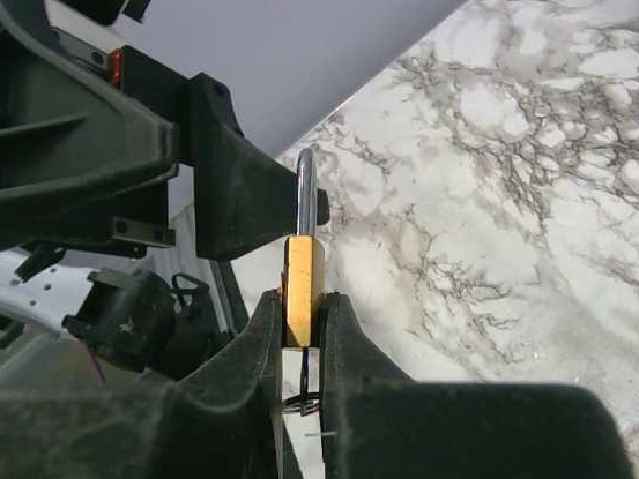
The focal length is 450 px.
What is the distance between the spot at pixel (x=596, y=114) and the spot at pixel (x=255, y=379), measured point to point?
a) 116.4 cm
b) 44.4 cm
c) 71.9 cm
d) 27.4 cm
b

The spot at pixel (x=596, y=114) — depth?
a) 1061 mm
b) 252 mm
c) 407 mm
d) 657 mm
c

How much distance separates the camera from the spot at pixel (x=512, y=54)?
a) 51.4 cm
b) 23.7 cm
a

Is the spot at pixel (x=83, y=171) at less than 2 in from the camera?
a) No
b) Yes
a

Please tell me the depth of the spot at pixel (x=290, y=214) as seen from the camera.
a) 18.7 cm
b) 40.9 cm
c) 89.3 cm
a

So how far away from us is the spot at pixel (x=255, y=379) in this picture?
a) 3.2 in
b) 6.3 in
a

